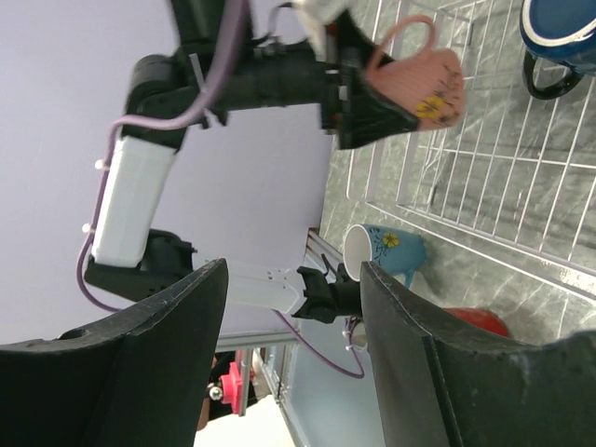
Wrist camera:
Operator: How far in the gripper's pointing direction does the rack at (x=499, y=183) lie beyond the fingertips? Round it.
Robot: 23 centimeters
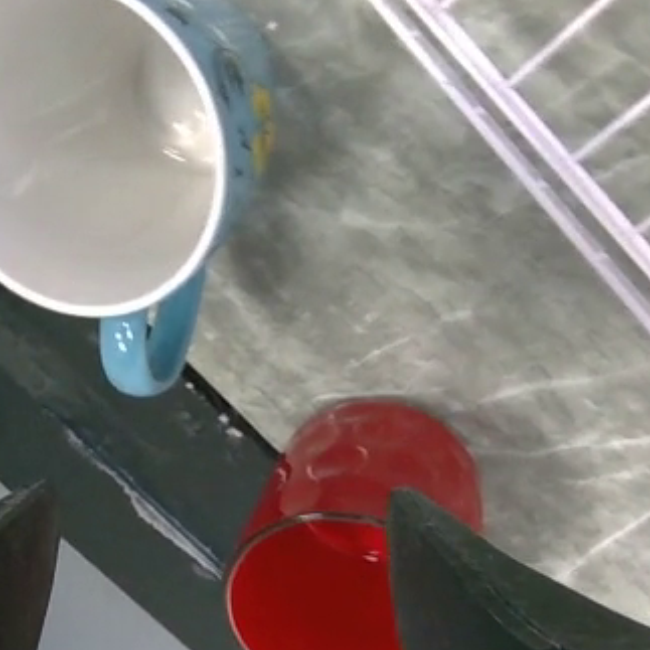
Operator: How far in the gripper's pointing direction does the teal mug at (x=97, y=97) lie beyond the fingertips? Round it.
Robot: 17 centimeters
